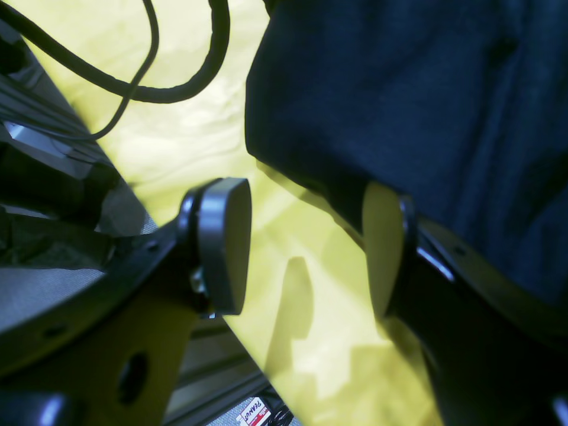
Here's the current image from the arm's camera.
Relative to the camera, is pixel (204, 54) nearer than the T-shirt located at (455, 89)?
No

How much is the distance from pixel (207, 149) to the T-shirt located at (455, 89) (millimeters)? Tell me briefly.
The distance from pixel (207, 149) to the T-shirt located at (455, 89) is 167 mm.

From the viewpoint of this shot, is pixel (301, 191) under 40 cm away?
Yes

